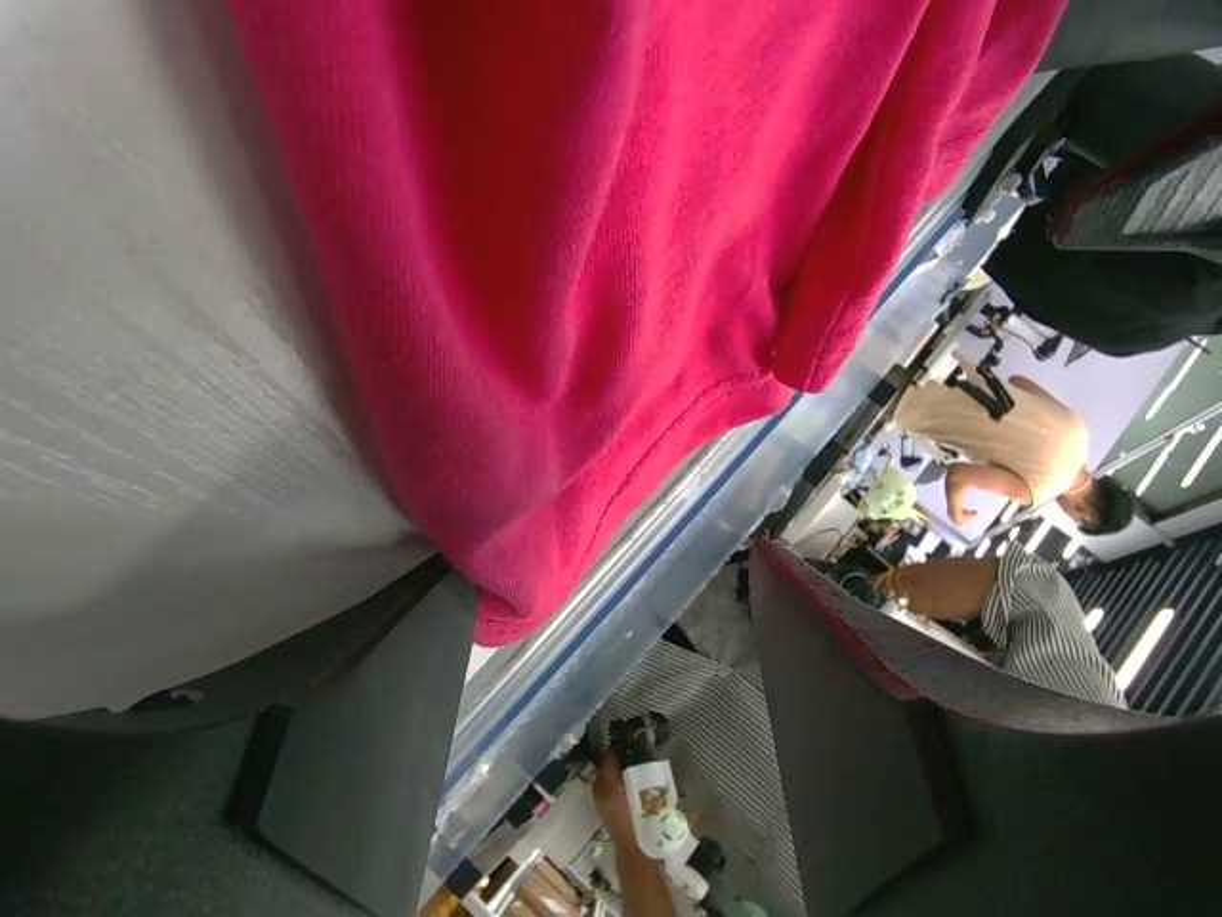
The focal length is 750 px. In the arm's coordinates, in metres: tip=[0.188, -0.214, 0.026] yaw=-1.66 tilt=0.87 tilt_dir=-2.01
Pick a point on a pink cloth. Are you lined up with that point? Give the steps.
Pink cloth: at (634, 182)
Going straight down, the gripper lands at: (548, 533)
Offset right in the image: about 0.021 m
Offset up in the image: about 0.077 m
Image right, in the arm's axes = (cos(yaw), sin(yaw)) = (cos(-1.66), sin(-1.66)) = (-0.089, -0.996)
Image up, in the arm's axes = (-sin(yaw), cos(yaw)) = (0.996, -0.089)
Move = offset right * image right + offset up * image up = 0.021 * (-0.089, -0.996) + 0.077 * (0.996, -0.089) = (0.075, -0.028) m
New position = tip + move = (0.188, -0.214) + (0.075, -0.028) = (0.263, -0.242) m
Length of the move = sqrt(0.075^2 + (-0.028)^2) = 0.080 m
Lined up (within 0.02 m)? 0.080 >= 0.02, so no
